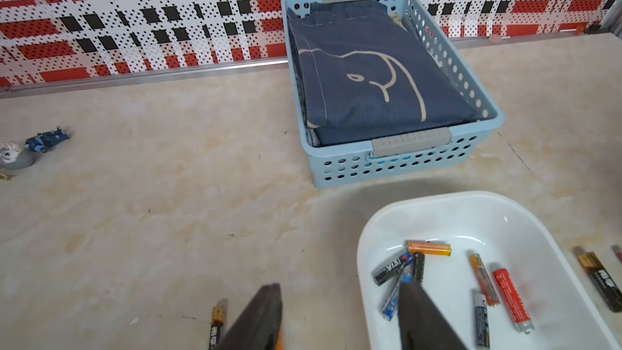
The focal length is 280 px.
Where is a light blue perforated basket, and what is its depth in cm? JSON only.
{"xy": [428, 142], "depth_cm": 26.7}
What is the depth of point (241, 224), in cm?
29.9
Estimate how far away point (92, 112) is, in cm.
39.3
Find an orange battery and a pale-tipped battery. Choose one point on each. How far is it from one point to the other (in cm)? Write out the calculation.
Orange battery: pixel (433, 249), depth ≈ 27.6 cm
Pale-tipped battery: pixel (403, 259), depth ≈ 27.1 cm
Offset across the image ≈ 3.2 cm
Depth offset = 27.6 - 27.1 = 0.5 cm
Total distance = sqrt(offset across the image^2 + depth offset^2) = sqrt(3.2^2 + 0.5^2) = 3.2 cm
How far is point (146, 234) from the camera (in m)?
0.29
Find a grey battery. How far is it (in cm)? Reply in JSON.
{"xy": [479, 300], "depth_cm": 25.6}
